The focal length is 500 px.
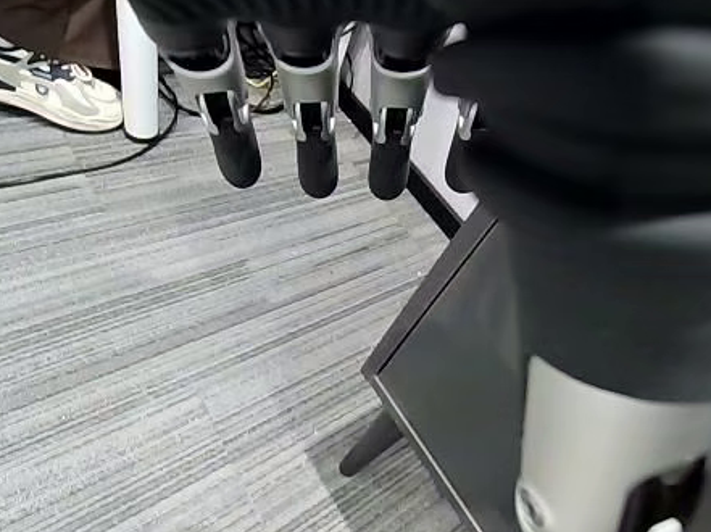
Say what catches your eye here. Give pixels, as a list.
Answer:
- grey plank floor (95, 365)

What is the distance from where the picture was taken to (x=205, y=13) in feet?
0.26

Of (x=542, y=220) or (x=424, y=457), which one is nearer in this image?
(x=542, y=220)

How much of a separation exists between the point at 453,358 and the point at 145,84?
727 mm

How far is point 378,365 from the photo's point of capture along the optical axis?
1.659 ft

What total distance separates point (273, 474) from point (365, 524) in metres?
0.12

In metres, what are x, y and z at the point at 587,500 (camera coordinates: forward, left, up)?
(0.089, -0.043, -0.044)

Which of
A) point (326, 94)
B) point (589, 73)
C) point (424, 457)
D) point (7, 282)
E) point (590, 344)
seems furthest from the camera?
point (7, 282)

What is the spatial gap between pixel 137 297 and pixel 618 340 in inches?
28.42

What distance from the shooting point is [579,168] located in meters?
0.06

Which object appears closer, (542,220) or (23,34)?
(542,220)

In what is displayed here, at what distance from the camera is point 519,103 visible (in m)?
0.06

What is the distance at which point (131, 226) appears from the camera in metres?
0.78

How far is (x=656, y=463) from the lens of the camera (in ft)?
0.27

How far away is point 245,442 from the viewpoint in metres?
0.61

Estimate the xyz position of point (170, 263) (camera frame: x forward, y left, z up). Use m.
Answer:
(0.759, 0.273, 0.002)

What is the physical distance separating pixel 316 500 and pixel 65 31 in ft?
2.52

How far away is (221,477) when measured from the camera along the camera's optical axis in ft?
1.91
